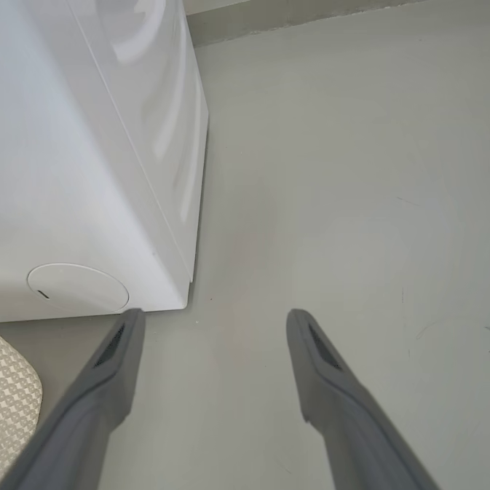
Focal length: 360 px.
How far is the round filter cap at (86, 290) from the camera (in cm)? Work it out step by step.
Physical size ≈ 10.7 cm
Edges: (32, 290), (127, 290)
Size in the image = 127 - 32 = 95 px
Distance = focal length × physical size / size in the image = 360 × 10.7 / 95 = 40.5 cm
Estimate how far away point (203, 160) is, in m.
0.561
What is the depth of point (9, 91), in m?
0.198
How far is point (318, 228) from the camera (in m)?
0.445
